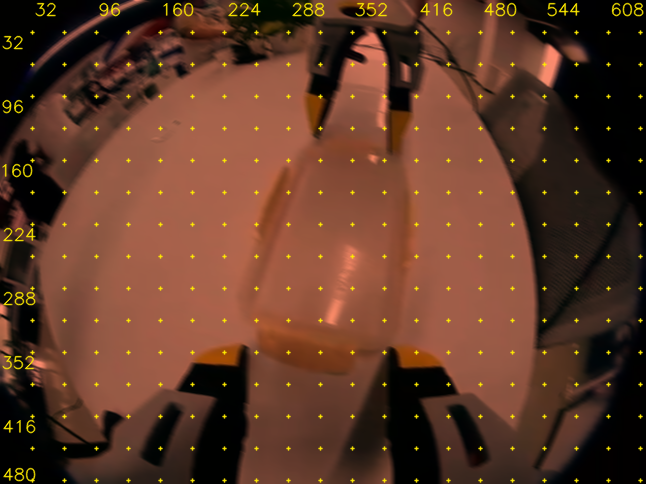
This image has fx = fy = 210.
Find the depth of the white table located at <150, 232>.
18.3 cm
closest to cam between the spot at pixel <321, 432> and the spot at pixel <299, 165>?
the spot at pixel <321, 432>
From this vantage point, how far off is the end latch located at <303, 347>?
12.9 cm
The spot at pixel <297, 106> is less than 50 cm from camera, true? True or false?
true
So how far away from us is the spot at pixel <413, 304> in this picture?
13.8 cm
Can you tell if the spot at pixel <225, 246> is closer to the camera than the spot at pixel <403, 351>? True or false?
false
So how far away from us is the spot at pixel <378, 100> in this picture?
27.6 cm
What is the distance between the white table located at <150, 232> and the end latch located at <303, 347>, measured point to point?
20.3 cm
